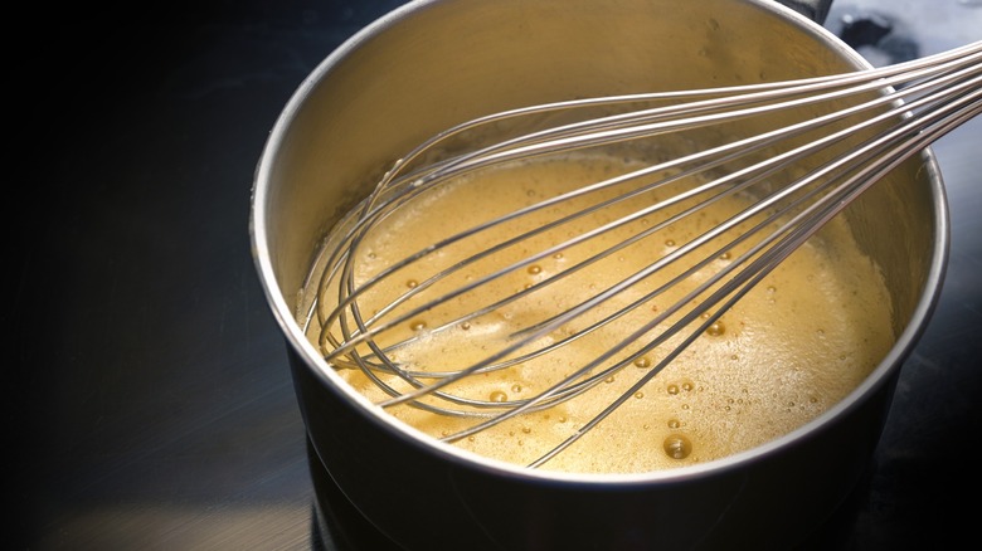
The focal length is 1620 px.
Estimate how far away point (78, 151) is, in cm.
42.8
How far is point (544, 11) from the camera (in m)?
0.400
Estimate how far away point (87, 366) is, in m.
0.384
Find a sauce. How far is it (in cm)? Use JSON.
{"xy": [679, 401], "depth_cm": 36.7}
